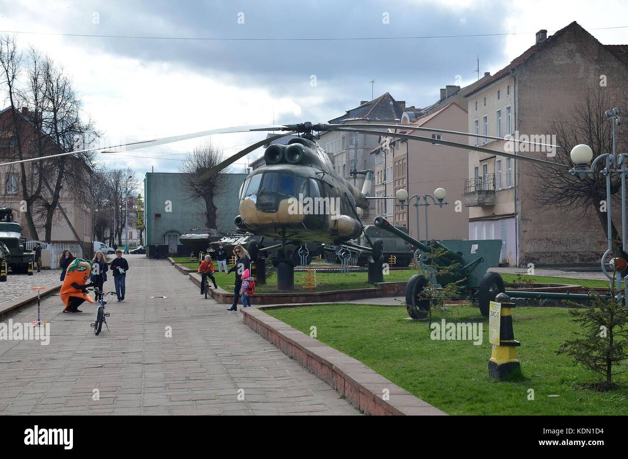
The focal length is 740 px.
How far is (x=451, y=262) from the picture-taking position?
1441 cm

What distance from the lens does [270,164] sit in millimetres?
21312

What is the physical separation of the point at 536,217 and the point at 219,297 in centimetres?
2632

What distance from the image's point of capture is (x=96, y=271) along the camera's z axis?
20.7 m

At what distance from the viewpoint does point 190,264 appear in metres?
52.7

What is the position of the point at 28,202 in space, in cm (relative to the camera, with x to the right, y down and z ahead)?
(-1973, -187, 5112)

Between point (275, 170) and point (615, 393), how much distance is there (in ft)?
48.2

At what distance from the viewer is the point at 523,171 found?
43.1 meters

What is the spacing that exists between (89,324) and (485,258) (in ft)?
27.3

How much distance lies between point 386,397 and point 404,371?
1780mm

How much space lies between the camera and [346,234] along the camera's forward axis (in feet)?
78.5

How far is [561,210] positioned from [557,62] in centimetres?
866

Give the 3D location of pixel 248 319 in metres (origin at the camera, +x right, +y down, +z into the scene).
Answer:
(-1.39, 1.89, 15.56)

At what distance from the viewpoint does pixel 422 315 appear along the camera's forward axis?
44.4 feet

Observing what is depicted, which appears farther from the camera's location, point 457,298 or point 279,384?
point 457,298

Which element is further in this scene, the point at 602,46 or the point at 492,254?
the point at 602,46

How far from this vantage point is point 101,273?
2159 cm

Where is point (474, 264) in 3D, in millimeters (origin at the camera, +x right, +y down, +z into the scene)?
(3113, 676, 14367)

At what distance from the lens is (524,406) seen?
634 centimetres

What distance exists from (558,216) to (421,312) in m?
31.5
